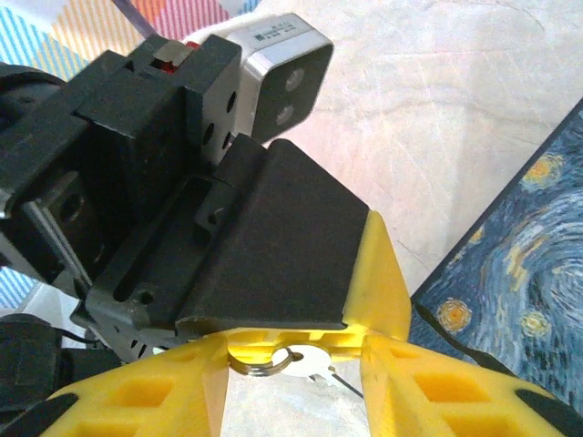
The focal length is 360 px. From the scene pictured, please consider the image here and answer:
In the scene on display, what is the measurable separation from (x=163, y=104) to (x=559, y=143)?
0.15m

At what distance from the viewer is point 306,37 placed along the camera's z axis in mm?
134

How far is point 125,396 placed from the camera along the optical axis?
0.07 meters

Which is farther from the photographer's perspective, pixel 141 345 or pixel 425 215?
pixel 425 215

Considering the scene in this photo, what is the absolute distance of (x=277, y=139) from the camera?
10.6 cm

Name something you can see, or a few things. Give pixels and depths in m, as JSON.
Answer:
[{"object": "key", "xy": [308, 364], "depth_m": 0.103}]

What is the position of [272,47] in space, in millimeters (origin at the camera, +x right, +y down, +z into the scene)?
(-5, -61, 126)

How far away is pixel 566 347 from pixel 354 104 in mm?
247

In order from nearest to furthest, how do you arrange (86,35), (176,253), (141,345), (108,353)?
(176,253) → (141,345) → (108,353) → (86,35)

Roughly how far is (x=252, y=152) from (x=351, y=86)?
9.90 inches

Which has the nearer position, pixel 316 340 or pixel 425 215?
pixel 316 340

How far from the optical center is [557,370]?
122 millimetres

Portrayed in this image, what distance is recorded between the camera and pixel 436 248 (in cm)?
23.5

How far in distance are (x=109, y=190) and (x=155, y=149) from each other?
1.4 cm

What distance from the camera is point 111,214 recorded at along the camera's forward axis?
83 millimetres

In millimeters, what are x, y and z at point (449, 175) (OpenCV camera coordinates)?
(112, -31, 245)

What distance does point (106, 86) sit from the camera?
0.07 meters

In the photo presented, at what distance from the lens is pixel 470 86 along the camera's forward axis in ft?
0.84
